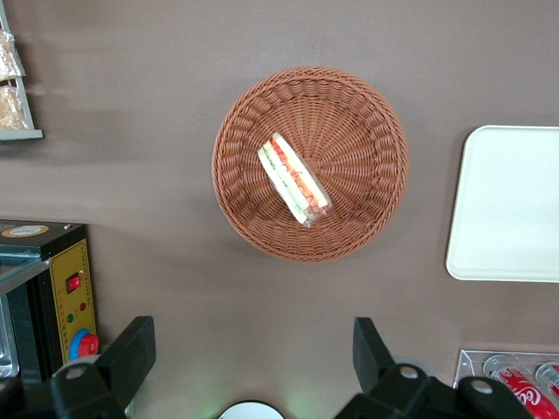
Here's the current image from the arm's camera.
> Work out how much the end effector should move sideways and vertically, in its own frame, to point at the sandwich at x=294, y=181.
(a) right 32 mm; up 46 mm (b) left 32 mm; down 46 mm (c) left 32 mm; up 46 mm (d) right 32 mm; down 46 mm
(a)
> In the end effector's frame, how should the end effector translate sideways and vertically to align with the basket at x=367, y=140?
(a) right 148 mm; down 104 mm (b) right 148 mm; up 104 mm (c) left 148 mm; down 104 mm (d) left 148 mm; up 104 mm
(b)
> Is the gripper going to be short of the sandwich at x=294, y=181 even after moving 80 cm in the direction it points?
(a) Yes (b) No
(b)
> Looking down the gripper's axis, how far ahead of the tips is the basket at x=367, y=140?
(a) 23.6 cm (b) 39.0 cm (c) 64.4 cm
(b)
